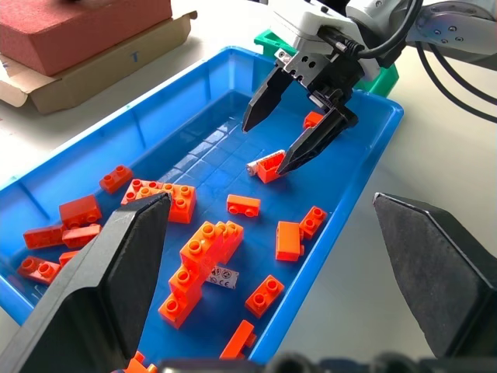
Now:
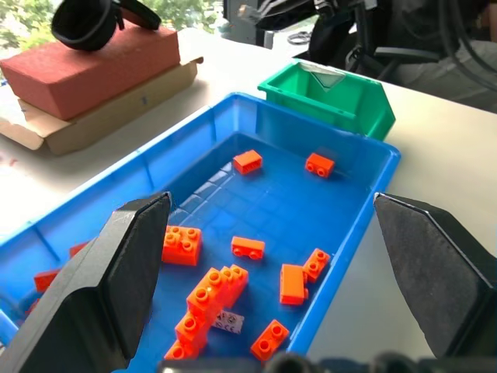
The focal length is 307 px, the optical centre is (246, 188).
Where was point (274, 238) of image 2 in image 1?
[270, 196]
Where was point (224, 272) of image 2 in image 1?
[218, 226]
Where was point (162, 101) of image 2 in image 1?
[154, 58]
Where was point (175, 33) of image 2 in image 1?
out of view
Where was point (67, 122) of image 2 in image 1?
[52, 78]
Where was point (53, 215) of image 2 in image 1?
[39, 170]
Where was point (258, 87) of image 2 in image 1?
[255, 40]
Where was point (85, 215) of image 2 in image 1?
[74, 172]
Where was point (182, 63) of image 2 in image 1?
[174, 17]
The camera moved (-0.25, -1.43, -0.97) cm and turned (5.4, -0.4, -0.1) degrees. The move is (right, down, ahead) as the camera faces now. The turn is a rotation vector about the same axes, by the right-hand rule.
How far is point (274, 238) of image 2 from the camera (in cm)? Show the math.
Same point in image 1: (270, 196)
Lens distortion: small
Without the rotation = (270, 196) rotated by (-5.4, 0.4, 0.1) degrees = (272, 225)
Parallax in y = 225 − 238 = -13 px
Pixels from centre = 225 − 188 = 37 px
Depth = (focal length × move down − pixels from centre × move ahead) / parallax = (307 × (-1.43) − 37 × (-0.97)) / (-13) = (-439.01 − (-35.89)) / (-13) = -403.12 / (-13) = 31.0 cm
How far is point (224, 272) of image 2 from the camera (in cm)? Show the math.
Same point in image 1: (218, 226)
Lens distortion: small
Without the rotation = (218, 226) rotated by (-5.4, 0.4, 0.1) degrees = (220, 256)
Parallax in y = 256 − 272 = -16 px
Pixels from centre = 256 − 188 = 68 px
Depth = (focal length × move down − pixels from centre × move ahead) / parallax = (307 × (-1.43) − 68 × (-0.97)) / (-16) = (-439.01 − (-65.96)) / (-16) = -373.05 / (-16) = 23.3 cm
